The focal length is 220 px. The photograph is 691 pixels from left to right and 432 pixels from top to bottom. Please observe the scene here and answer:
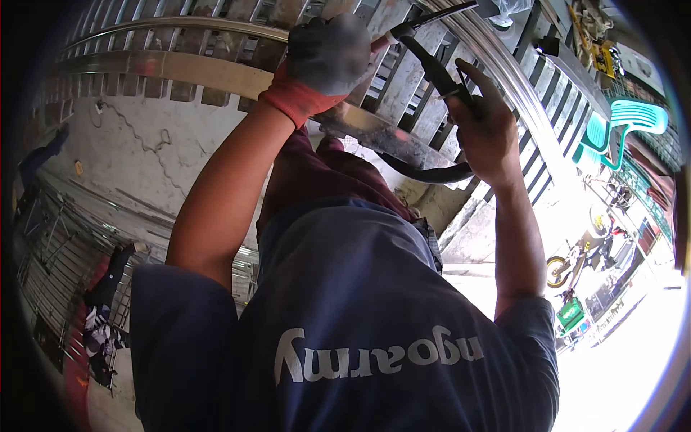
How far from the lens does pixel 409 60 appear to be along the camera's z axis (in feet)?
0.94

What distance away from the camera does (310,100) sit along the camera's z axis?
24.7cm

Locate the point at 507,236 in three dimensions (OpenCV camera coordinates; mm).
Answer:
(224, 22, 258)

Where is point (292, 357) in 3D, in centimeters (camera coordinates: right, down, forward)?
(-4.7, 11.0, 14.9)

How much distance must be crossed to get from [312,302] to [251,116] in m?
0.23

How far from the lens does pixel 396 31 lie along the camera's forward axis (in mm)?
201

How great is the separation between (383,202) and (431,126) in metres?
0.25

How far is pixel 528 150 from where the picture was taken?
1.355 feet

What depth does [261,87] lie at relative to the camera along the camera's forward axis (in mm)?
268

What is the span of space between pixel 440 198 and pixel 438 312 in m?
1.29

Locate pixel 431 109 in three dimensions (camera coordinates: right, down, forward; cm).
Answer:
(14.7, -20.3, 34.9)

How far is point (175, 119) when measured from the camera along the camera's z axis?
908 millimetres

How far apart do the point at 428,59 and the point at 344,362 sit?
1.159ft

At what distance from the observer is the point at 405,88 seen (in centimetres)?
32.2

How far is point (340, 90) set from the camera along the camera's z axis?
262mm

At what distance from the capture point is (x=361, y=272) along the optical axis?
0.27 metres

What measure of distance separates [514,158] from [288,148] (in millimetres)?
767

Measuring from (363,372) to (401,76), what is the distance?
1.349 feet
